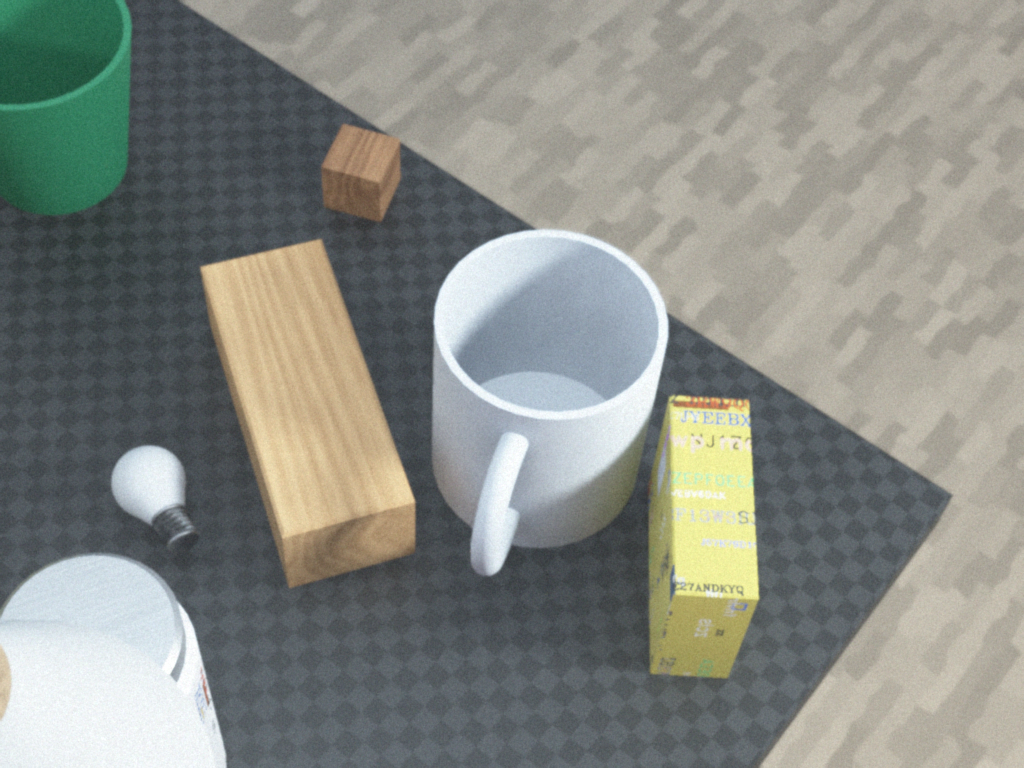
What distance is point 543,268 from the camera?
2.024ft

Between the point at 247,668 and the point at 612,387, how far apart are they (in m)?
0.182

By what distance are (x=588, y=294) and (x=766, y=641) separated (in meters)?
0.148

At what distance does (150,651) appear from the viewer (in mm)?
475

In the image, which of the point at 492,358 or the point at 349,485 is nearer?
the point at 349,485

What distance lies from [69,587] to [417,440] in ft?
0.656

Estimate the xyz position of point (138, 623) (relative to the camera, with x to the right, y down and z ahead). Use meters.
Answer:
(-0.110, 0.070, 0.480)

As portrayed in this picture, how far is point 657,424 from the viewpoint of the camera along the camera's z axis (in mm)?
668

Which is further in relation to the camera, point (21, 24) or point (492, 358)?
point (21, 24)

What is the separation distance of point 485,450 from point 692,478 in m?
0.074

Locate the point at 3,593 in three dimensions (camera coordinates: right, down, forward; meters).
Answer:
(-0.191, 0.079, 0.611)

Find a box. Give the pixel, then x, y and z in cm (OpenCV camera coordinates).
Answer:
[701, 537], at (6.5, 5.3, 56.3)

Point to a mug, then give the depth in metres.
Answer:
[549,356], 0.665 metres

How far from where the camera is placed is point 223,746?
1.877 ft

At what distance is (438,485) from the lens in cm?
64.5

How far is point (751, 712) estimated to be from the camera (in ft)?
1.967

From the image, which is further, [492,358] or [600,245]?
[492,358]

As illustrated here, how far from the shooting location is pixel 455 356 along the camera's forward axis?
63.1cm

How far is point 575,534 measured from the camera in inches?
24.81
